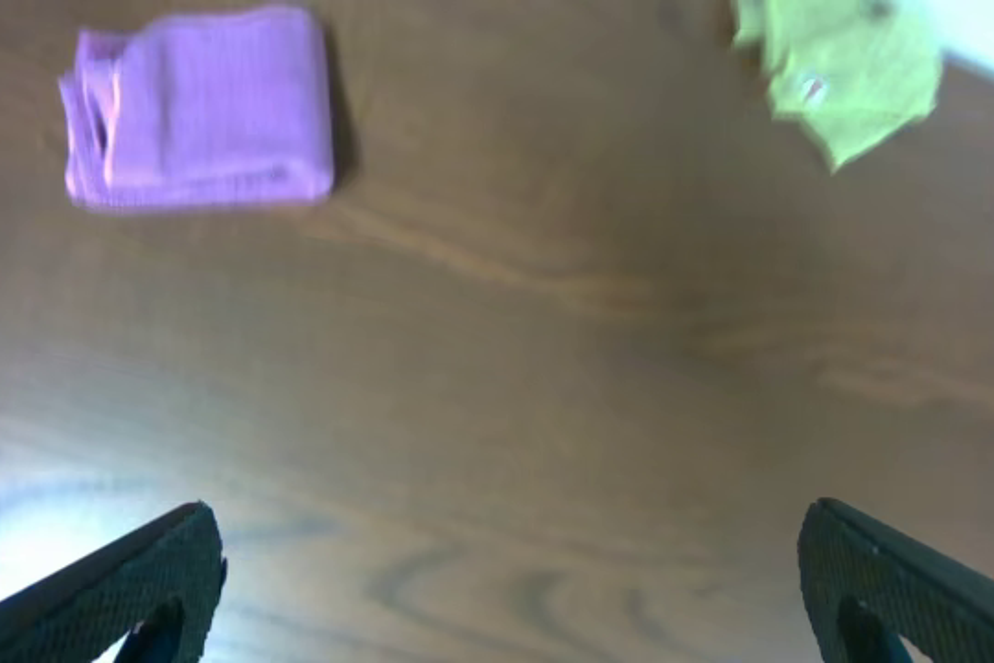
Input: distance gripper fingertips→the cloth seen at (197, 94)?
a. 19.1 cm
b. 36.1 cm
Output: b.
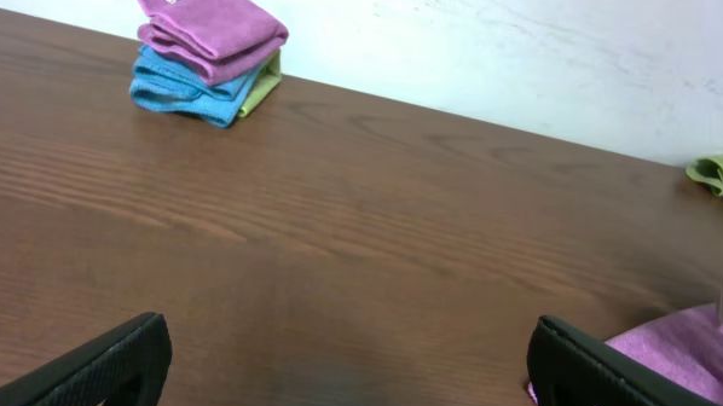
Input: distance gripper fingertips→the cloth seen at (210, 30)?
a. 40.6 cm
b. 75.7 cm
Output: a.
